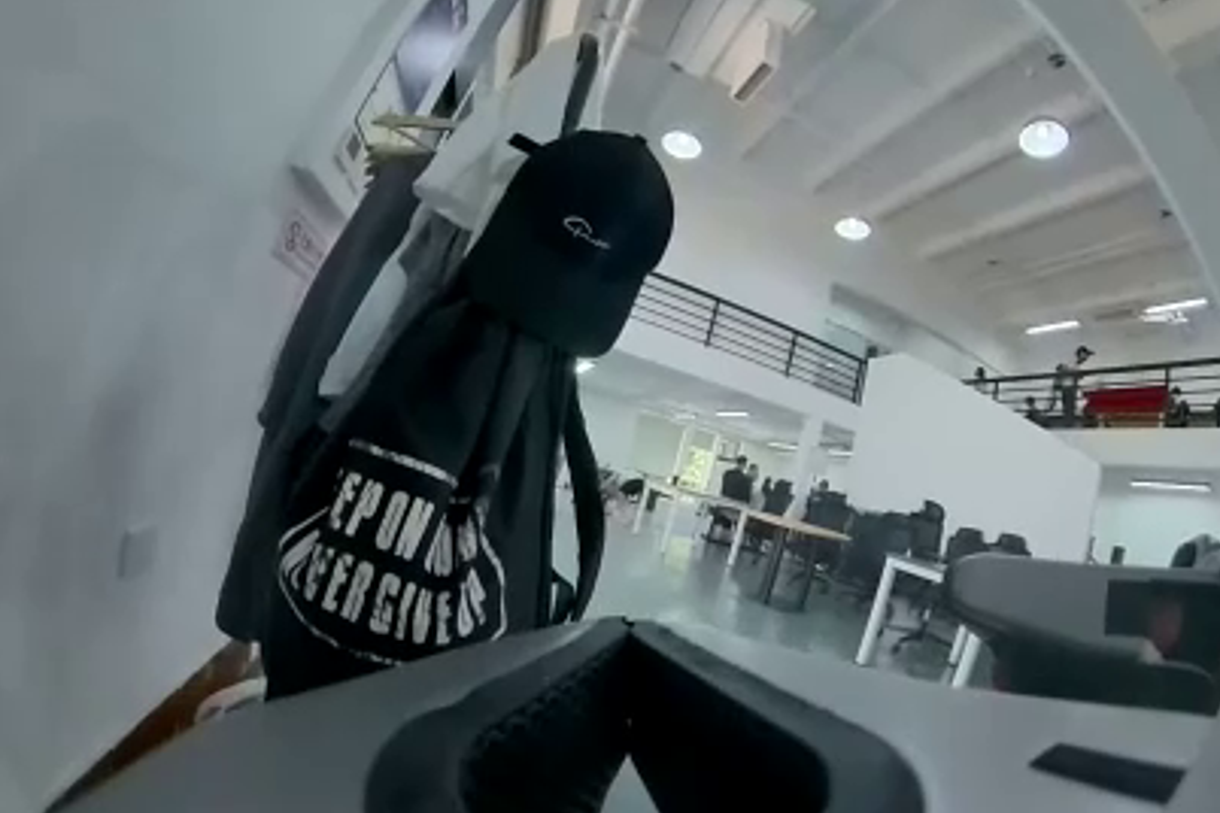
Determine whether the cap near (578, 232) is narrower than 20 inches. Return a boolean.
True

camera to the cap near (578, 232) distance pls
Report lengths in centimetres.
I'd estimate 40.5 centimetres.

